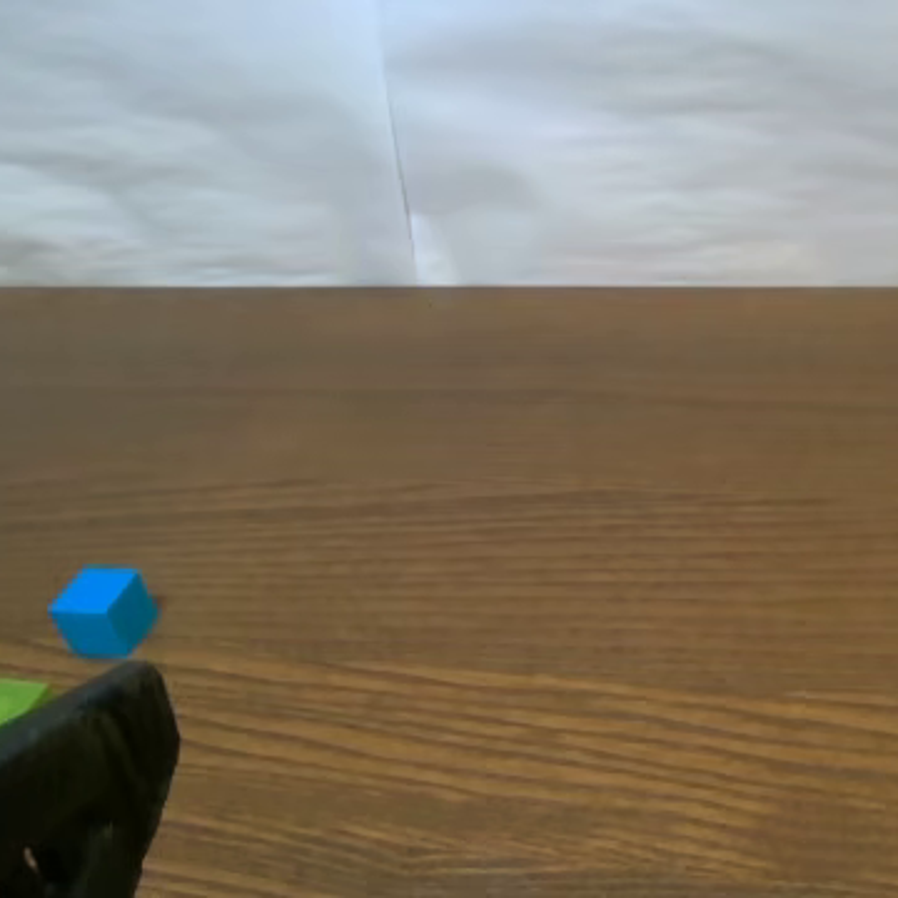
width of the blue cube at x=103, y=609 - 39 millimeters
